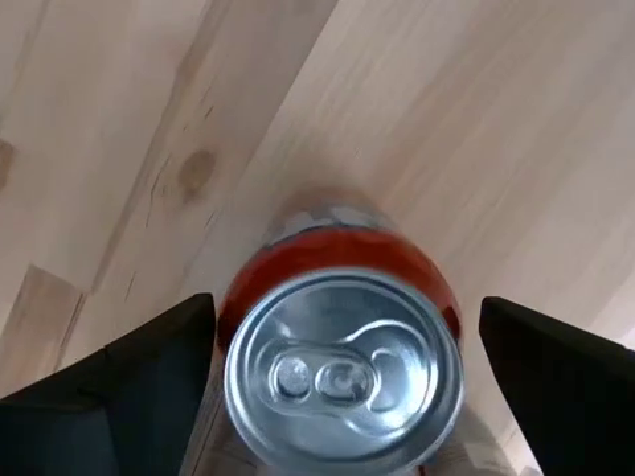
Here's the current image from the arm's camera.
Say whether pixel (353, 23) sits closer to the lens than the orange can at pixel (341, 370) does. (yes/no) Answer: No
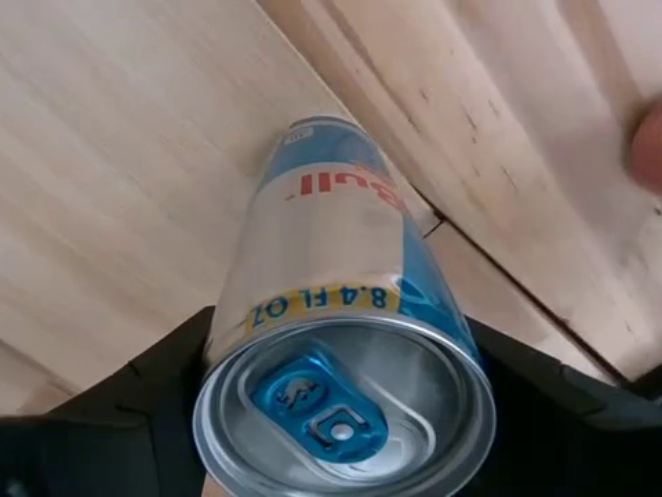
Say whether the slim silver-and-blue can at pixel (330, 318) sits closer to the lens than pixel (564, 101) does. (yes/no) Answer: Yes
